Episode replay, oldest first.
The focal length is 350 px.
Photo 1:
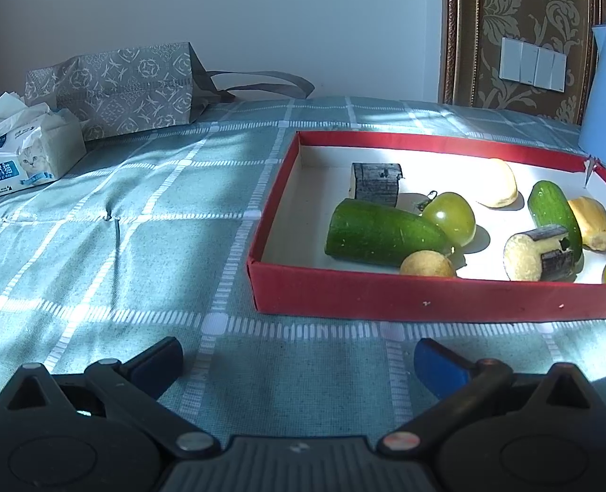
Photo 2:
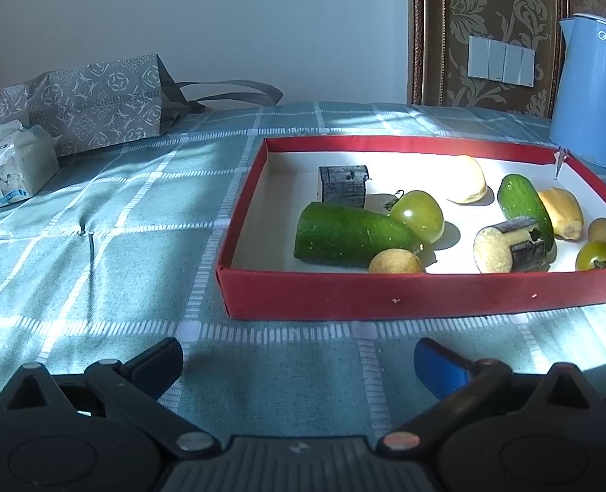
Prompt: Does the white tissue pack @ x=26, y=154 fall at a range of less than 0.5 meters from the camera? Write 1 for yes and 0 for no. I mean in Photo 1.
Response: 1

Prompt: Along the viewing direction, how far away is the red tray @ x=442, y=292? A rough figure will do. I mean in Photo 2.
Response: Judging by eye, the red tray @ x=442, y=292 is 0.16 meters from the camera.

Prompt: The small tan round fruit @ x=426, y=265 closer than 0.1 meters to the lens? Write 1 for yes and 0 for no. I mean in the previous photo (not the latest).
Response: 0

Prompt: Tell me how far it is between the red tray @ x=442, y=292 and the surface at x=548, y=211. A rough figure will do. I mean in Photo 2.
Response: As the crow flies, the red tray @ x=442, y=292 to the surface at x=548, y=211 is 0.15 meters.

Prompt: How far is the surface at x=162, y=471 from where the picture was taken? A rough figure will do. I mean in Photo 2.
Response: The surface at x=162, y=471 has a depth from the camera of 0.05 meters.

